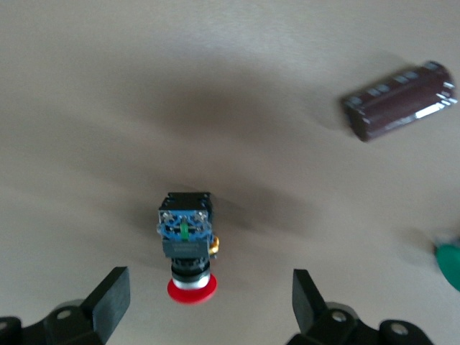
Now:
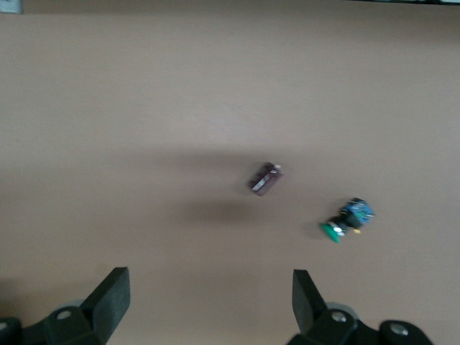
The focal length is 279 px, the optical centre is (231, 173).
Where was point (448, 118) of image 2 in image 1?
out of view
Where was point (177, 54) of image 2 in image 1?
out of view
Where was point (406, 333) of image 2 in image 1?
on the gripper
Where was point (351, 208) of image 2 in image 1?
out of view
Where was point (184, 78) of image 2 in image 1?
out of view
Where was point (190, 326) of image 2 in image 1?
hidden
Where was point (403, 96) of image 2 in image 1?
out of view
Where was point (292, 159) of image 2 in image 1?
out of view
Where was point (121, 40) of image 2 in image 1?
out of view
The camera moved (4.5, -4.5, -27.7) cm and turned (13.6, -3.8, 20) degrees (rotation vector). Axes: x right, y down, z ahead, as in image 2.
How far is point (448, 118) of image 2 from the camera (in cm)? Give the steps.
In image 1: out of view, so can't triangulate
Depth by eye: about 45.0 cm
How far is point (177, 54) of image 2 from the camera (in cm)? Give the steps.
In image 1: out of view, so can't triangulate
Depth by eye: about 43.5 cm
